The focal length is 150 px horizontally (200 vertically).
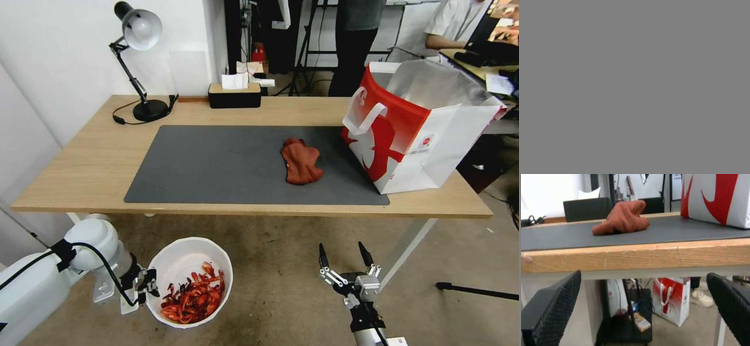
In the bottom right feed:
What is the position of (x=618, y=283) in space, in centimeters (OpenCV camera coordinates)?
(-13.1, 13.6, 118.4)

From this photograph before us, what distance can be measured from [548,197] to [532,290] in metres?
0.49

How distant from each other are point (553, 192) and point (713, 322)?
4.537 feet

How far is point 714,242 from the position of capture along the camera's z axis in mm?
214

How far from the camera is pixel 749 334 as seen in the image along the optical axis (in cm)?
8.2

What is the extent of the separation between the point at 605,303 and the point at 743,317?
3.739ft

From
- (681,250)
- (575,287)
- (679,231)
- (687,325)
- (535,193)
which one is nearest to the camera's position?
(575,287)

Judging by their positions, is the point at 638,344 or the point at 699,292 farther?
the point at 699,292

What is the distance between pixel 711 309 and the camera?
56.45 inches

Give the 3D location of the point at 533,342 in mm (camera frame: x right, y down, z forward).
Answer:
(-47, 28, 67)

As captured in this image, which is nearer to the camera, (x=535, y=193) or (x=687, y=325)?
(x=535, y=193)

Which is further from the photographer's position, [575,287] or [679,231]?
[679,231]

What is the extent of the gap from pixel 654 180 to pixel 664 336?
2.11 metres

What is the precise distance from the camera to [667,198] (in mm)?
2695

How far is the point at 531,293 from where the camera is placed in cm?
101.9

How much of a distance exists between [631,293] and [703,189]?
1.30m

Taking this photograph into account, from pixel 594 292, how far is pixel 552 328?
42.85 inches

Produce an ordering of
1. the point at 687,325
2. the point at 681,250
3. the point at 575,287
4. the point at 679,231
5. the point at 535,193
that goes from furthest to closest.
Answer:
the point at 687,325 > the point at 535,193 > the point at 679,231 > the point at 681,250 > the point at 575,287

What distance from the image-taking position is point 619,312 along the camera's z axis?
1.26 m

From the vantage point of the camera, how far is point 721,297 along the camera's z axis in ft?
0.35

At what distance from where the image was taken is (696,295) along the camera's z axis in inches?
61.84

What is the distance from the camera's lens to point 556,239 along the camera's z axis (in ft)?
1.01

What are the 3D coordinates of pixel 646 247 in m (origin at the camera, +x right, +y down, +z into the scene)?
(0.015, -0.013, 0.215)
